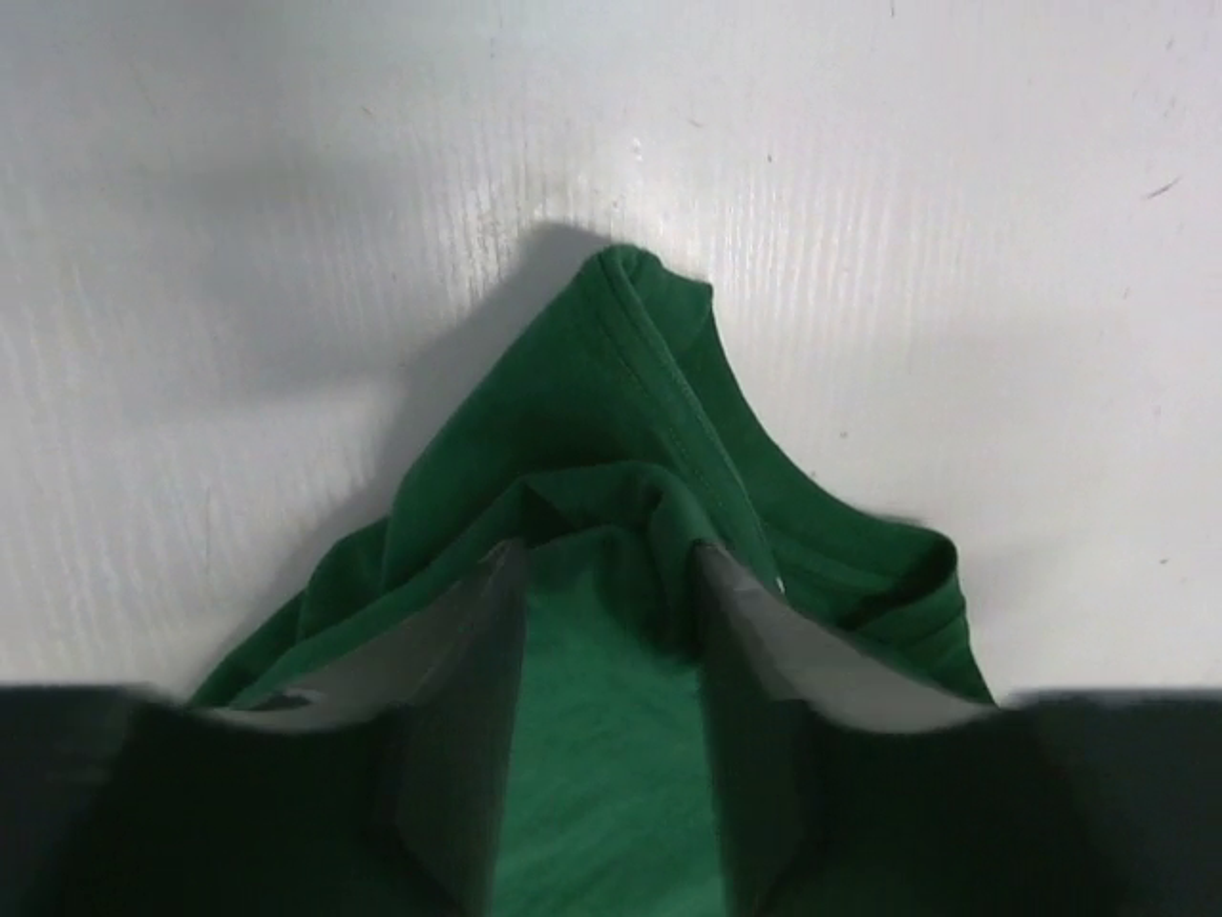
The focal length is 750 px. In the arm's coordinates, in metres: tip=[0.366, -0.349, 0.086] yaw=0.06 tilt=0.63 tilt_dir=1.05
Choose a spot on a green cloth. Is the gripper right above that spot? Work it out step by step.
Green cloth: at (608, 447)
Where the gripper would land: (556, 495)
Gap right in the image ≈ 0.016 m
Gap up in the image ≈ 0.007 m
Image right, in the arm's axes = (cos(yaw), sin(yaw)) = (cos(0.06), sin(0.06)) = (0.998, 0.060)
Image up, in the arm's axes = (-sin(yaw), cos(yaw)) = (-0.060, 0.998)
Move = gap right × image right + gap up × image up = 0.016 × (0.998, 0.060) + 0.007 × (-0.060, 0.998) = (0.016, 0.008) m
Target = tip + move = (0.366, -0.349) + (0.016, 0.008) = (0.382, -0.341) m
Length of the move = √(0.016² + 0.008²) = 0.018 m
Lined up (within 0.02 m)? 0.018 < 0.02, so yes
